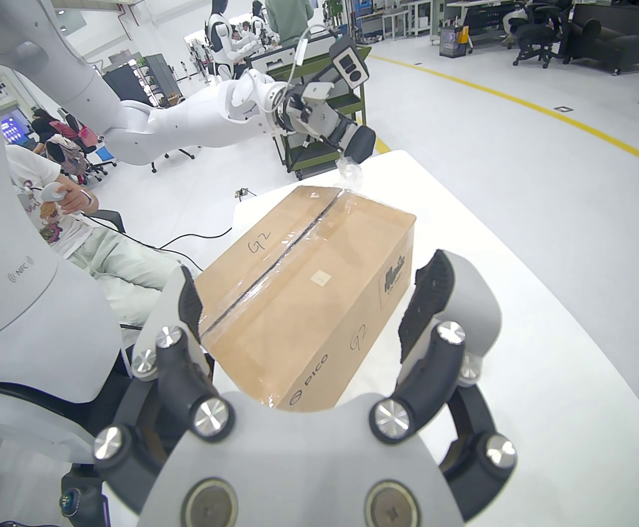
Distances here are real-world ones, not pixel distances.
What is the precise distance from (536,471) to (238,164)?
9.123ft

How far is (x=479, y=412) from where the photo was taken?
6.5 centimetres

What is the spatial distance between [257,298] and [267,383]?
103 millimetres

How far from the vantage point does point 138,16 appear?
3.992 m

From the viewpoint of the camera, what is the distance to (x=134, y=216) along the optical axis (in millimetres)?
2317

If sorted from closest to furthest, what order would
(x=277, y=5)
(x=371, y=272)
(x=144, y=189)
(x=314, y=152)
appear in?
(x=371, y=272), (x=314, y=152), (x=277, y=5), (x=144, y=189)

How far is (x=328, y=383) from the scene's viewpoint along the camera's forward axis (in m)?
0.293

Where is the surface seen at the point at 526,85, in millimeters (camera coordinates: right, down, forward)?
(2287, -1796, 2151)

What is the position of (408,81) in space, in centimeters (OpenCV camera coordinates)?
(130.9, -228.0, 288.5)

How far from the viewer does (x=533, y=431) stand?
0.830 feet

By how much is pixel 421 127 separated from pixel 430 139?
0.246 m

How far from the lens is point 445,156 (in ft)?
5.488

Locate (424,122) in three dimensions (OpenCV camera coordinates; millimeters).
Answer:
(1088, -1256, 2091)

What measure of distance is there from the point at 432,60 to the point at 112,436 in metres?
4.852

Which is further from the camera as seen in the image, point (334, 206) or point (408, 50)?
point (408, 50)

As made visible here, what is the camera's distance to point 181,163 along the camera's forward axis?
2.970m

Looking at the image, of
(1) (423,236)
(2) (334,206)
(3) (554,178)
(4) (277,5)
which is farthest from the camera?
(4) (277,5)

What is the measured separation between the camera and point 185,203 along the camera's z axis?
2220 millimetres

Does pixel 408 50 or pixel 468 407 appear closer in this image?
pixel 468 407

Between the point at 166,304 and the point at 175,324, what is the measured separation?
0.49 inches

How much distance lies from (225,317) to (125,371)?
0.568 m

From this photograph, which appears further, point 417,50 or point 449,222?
point 417,50

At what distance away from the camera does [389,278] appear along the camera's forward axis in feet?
1.069
